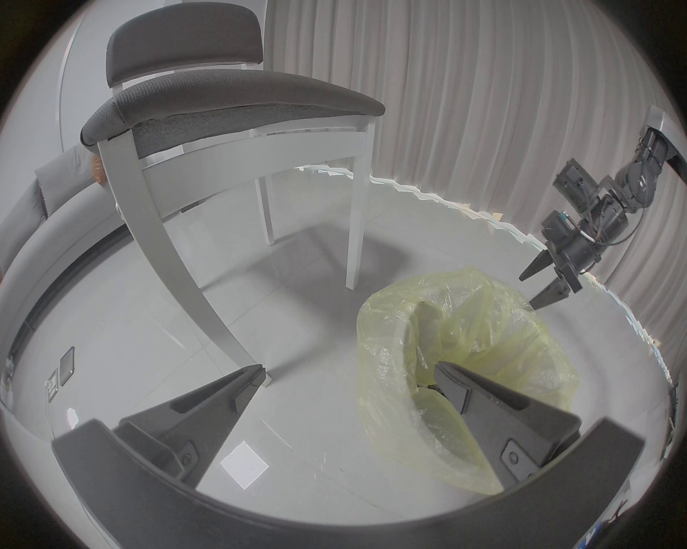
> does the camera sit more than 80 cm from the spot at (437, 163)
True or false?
true
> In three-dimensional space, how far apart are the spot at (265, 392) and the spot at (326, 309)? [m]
approximately 0.244 m
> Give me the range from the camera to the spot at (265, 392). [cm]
approximately 31.8 cm
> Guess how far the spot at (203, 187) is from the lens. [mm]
approximately 118 mm
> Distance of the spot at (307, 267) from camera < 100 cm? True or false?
true
